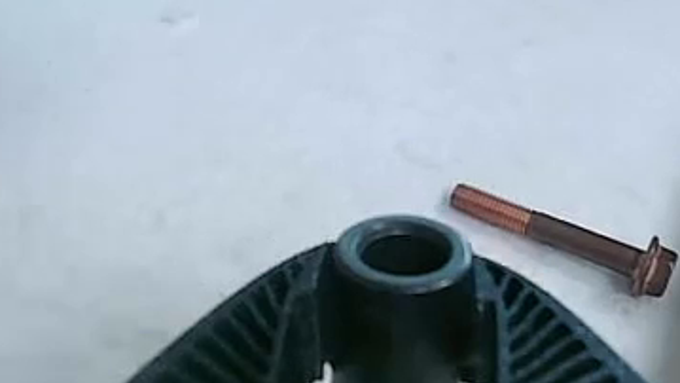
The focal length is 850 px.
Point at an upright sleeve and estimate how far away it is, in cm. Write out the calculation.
Location: (398, 344)
Edges: (332, 350), (472, 354)
Span in pixels = sqrt((472 - 332)**2 + (354 - 350)**2) = 140 px
Actual span ~ 2.1 cm
Depth = focal length * actual span / span in pixels = 850 * 2.1 / 140 = 12.8 cm
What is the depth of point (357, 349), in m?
0.124
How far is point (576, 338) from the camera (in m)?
0.110
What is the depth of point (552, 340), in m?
0.112
